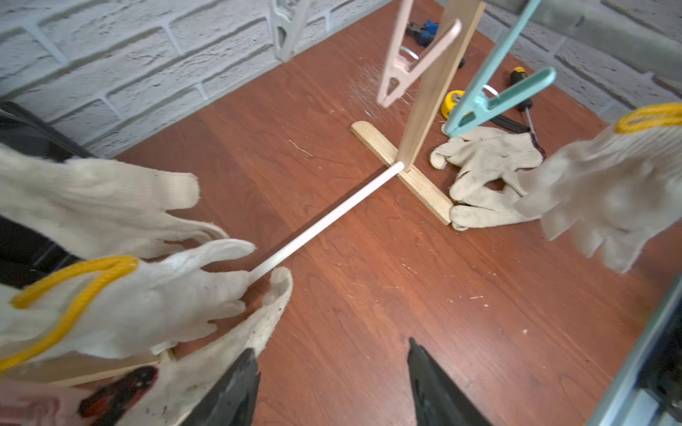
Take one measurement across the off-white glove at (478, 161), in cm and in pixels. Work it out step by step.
True span: about 18.3 cm
Edges: (437, 168), (540, 153)
Span in the image = sqrt((540 - 437)^2 + (168 - 153)^2) = 104 px
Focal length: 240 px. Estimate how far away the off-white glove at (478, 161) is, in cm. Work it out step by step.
Distance = focal length * true span / span in the image = 240 * 18.3 / 104 = 42.2 cm
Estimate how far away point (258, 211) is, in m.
0.376
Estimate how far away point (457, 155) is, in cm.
40.5
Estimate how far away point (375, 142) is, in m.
0.413
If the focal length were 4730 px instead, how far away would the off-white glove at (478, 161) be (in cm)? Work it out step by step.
Distance = focal length * true span / span in the image = 4730 * 18.3 / 104 = 832.3 cm
